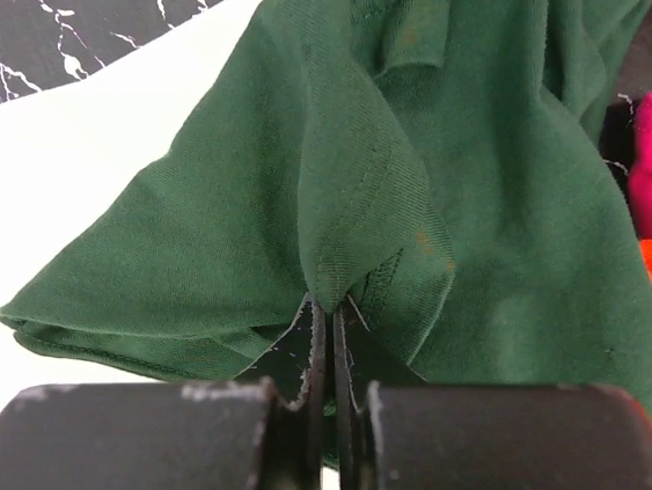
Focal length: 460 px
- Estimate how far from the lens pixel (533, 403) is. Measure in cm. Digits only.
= 3.3
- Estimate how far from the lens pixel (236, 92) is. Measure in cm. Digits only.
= 14.5
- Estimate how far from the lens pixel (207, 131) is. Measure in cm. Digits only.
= 14.7
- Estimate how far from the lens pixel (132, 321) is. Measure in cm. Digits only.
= 14.4
